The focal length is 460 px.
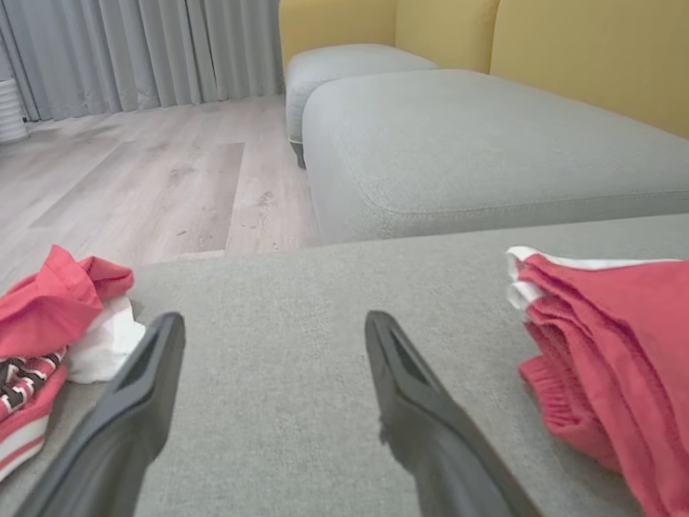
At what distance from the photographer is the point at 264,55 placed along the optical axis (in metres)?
3.467

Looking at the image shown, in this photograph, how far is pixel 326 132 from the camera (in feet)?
3.494

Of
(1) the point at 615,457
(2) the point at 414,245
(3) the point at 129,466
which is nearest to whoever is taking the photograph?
(3) the point at 129,466

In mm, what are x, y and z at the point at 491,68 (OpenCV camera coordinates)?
(469, -616, 1596)

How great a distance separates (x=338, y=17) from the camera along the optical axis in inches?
106.68

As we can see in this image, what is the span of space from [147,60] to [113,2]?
432 millimetres

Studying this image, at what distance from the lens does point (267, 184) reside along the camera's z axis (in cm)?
171.4

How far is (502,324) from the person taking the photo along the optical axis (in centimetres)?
30.5

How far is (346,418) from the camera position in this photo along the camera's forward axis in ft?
0.783

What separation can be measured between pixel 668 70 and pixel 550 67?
1.297ft

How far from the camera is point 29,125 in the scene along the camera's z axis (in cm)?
318.5

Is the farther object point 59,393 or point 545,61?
point 545,61

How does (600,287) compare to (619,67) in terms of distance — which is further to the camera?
(619,67)

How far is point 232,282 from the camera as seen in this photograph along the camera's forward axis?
0.382 metres

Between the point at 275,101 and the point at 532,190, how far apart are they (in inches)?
115.86

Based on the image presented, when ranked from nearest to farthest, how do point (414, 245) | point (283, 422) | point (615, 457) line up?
point (615, 457) < point (283, 422) < point (414, 245)

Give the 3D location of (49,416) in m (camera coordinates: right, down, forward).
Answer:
(-0.180, 0.096, 0.247)

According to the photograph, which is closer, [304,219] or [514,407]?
[514,407]

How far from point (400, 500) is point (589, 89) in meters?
1.148

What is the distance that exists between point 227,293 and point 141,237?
1.128 metres

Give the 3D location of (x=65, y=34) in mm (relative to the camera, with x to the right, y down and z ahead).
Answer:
(-2042, -1663, 3143)

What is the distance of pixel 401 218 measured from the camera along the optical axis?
611mm

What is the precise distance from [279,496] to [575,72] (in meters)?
1.235
